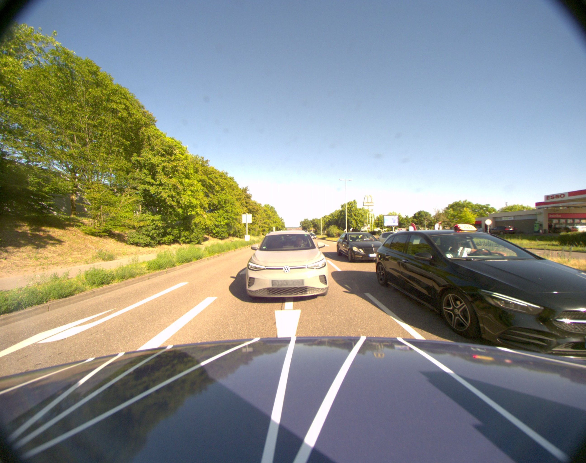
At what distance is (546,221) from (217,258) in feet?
190

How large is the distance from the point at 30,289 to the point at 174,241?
48.0 feet

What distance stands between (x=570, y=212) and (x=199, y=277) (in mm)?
56528

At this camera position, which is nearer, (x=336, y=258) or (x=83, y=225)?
(x=336, y=258)

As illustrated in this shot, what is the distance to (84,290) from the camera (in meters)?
5.67

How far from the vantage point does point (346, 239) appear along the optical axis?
11821 millimetres

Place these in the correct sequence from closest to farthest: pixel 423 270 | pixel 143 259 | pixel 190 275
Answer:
pixel 423 270 → pixel 190 275 → pixel 143 259

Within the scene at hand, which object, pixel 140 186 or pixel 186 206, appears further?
pixel 186 206

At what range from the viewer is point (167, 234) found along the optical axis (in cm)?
1700

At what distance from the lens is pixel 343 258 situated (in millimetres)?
12296

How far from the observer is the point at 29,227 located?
10825 mm

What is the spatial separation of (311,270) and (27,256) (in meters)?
12.4

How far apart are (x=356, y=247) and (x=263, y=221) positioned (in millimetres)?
56790

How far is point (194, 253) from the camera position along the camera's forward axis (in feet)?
38.2

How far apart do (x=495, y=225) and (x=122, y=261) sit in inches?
2382

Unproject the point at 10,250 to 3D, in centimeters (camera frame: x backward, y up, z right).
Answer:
(-861, -70, -1187)

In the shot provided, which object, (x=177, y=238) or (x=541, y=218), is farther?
(x=541, y=218)

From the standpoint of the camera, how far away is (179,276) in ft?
28.5

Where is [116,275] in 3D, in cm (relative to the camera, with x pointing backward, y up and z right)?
(-656, -132, -566)

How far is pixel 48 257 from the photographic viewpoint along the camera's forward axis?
30.5 ft

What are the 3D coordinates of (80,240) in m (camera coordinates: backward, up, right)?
(-11.77, -0.39, -12.21)

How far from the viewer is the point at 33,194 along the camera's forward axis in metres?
10.2

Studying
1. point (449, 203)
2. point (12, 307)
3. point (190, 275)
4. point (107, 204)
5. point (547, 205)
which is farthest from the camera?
point (449, 203)
